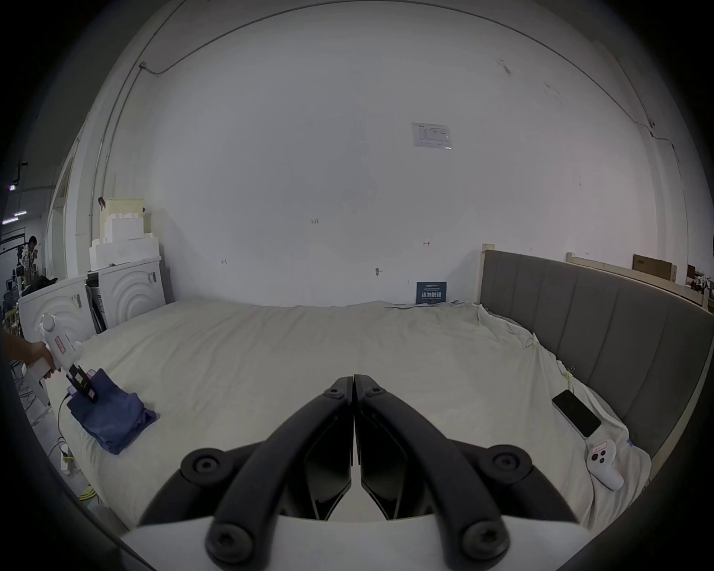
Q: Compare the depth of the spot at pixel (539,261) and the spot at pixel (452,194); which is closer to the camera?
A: The spot at pixel (539,261).
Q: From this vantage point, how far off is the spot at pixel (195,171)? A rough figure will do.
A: 106 cm.
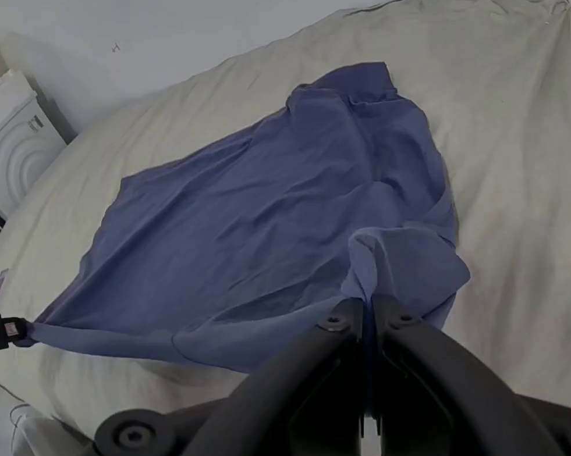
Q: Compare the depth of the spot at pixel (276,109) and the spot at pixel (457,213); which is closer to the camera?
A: The spot at pixel (457,213).
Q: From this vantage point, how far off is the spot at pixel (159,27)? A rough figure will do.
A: 115 cm.
